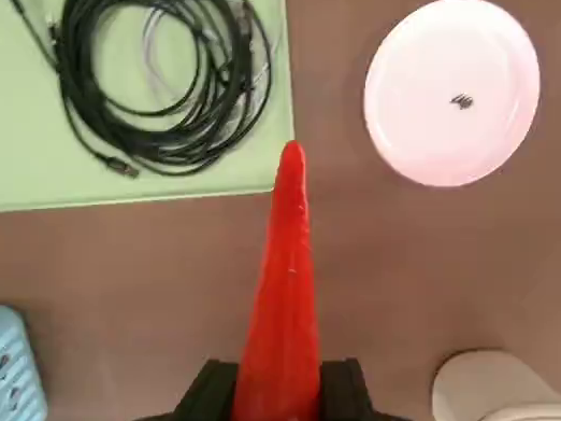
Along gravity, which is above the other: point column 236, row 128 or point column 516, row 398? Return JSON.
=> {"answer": "point column 516, row 398"}
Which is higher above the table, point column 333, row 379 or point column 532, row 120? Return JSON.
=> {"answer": "point column 333, row 379"}
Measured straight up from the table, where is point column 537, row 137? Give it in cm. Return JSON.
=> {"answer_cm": 0.0}
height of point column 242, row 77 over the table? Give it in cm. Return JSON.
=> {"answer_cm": 1.9}
